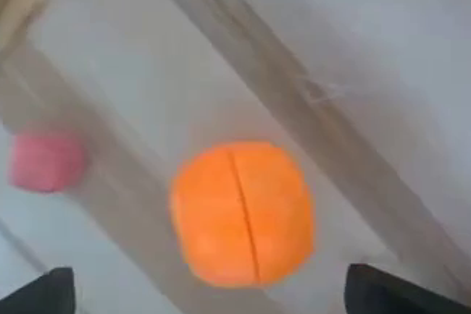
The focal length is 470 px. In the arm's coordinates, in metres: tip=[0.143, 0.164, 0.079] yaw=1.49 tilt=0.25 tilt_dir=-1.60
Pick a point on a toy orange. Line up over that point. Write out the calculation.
Toy orange: at (241, 193)
Spot straight below the gripper: (237, 207)
Gap right in the image ≈ 0.001 m
Gap up in the image ≈ 0.005 m
Image right, in the arm's axes = (cos(yaw), sin(yaw)) = (cos(1.49), sin(1.49)) = (0.081, 0.997)
Image up, in the arm's axes = (-sin(yaw), cos(yaw)) = (-0.997, 0.081)
Move = gap right * image right + gap up * image up = 0.001 * (0.081, 0.997) + 0.005 * (-0.997, 0.081) = (-0.005, 0.001) m
Target = tip + move = (0.143, 0.164) + (-0.005, 0.001) = (0.138, 0.165) m
Length of the move = sqrt((-0.005)^2 + 0.001^2) = 0.005 m
Already lined up (within 0.02 m)? 0.005 < 0.02, so yes
